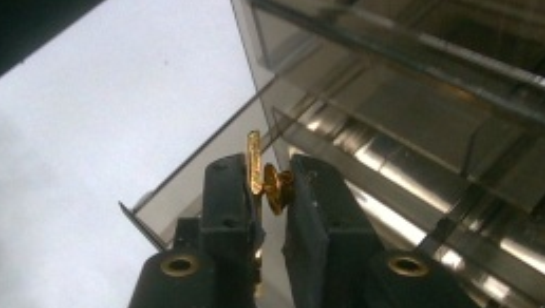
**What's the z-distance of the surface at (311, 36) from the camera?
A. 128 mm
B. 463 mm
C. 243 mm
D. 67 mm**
A.

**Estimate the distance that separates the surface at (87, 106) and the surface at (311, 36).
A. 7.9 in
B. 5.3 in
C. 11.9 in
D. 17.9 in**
A.

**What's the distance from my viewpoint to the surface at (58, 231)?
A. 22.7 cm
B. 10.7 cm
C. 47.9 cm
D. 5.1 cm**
A.

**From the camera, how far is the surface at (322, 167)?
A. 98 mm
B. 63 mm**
A.

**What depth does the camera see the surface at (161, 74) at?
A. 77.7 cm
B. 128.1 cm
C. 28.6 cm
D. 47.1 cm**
C.

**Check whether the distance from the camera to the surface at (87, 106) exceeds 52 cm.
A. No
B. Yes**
A.

